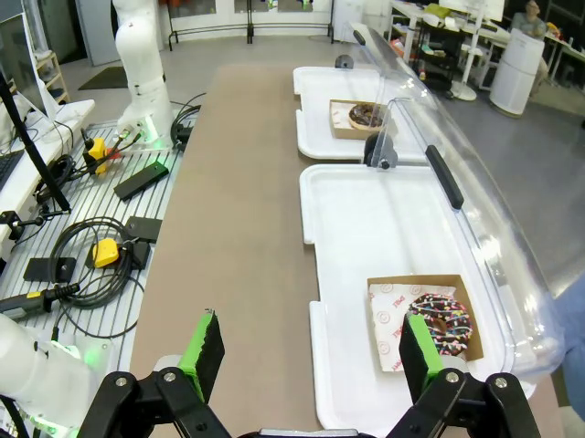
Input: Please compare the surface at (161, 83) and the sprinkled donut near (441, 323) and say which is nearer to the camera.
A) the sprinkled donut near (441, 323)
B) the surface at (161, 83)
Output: A)
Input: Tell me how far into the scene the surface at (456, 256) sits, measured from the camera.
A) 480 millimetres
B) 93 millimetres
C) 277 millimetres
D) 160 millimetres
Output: A)
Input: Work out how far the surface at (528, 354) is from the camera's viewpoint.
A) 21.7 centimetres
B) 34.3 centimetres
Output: A)
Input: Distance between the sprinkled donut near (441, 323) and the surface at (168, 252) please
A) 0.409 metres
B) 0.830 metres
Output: A)
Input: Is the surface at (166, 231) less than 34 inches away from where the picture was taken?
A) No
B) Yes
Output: B)
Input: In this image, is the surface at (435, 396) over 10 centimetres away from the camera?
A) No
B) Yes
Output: A)
